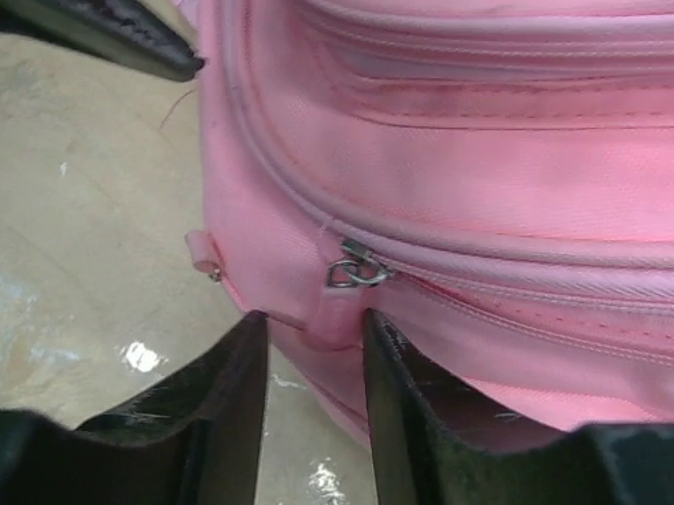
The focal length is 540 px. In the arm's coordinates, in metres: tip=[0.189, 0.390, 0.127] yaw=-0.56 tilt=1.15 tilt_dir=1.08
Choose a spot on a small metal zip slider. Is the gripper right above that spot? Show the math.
Small metal zip slider: at (354, 271)
Going straight down, the gripper lands at: (313, 323)
Offset right in the picture ≈ 0.015 m
Offset up in the picture ≈ 0.007 m
Picture right, in the arm's axes = (cos(yaw), sin(yaw)) = (cos(-0.56), sin(-0.56)) = (0.847, -0.531)
Picture up, in the arm's axes = (-sin(yaw), cos(yaw)) = (0.531, 0.847)
Move = offset right × picture right + offset up × picture up = 0.015 × (0.847, -0.531) + 0.007 × (0.531, 0.847) = (0.016, -0.002) m
Target = tip + move = (0.189, 0.390) + (0.016, -0.002) = (0.205, 0.388) m
Length of the move = √(0.016² + (-0.002)²) = 0.016 m
Lined up (within 0.02 m)? 0.016 < 0.02, so yes
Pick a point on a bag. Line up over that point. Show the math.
Bag: at (474, 125)
Going straight down, the gripper lands at: (313, 323)
Offset right in the picture ≈ 0.040 m
Offset up in the picture ≈ 0.030 m
Picture right, in the arm's axes = (cos(yaw), sin(yaw)) = (cos(-0.56), sin(-0.56)) = (0.847, -0.531)
Picture up, in the arm's axes = (-sin(yaw), cos(yaw)) = (0.531, 0.847)
Move = offset right × picture right + offset up × picture up = 0.040 × (0.847, -0.531) + 0.030 × (0.531, 0.847) = (0.050, 0.004) m
Target = tip + move = (0.189, 0.390) + (0.050, 0.004) = (0.239, 0.394) m
Length of the move = √(0.050² + 0.004²) = 0.050 m
Already lined up (within 0.02 m)? 0.050 ≥ 0.02, so no
